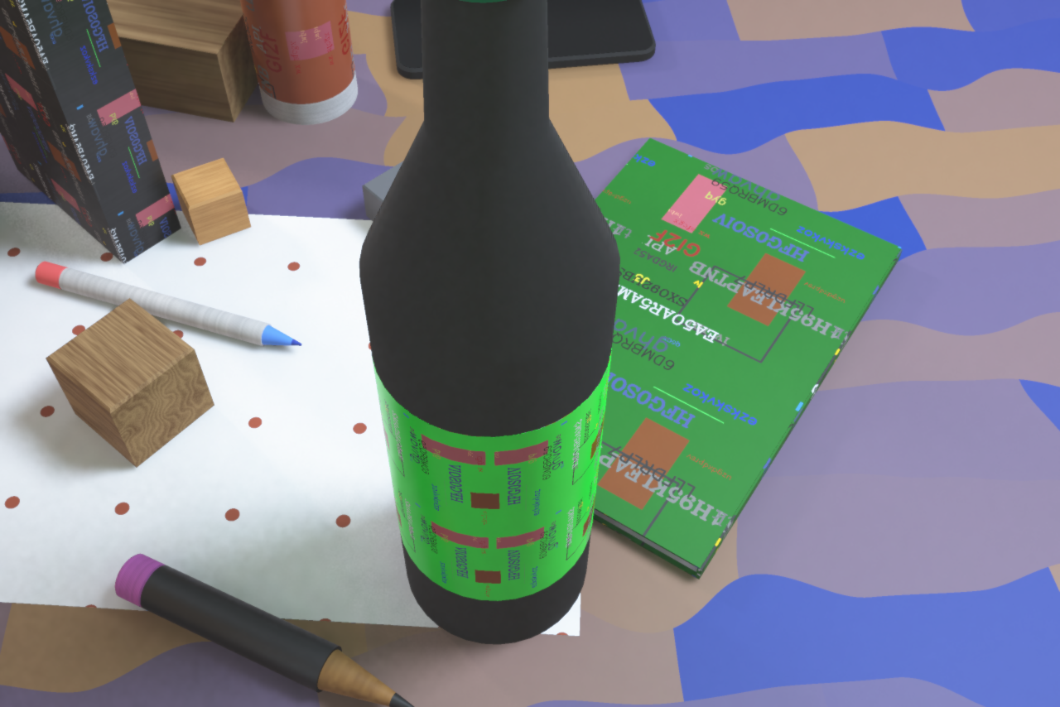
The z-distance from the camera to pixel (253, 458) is 0.508 meters.
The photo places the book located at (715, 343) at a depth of 0.539 meters.
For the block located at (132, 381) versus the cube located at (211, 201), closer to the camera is the block.
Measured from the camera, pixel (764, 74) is 0.677 meters away.
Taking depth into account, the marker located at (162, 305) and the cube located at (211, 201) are 0.059 meters apart.
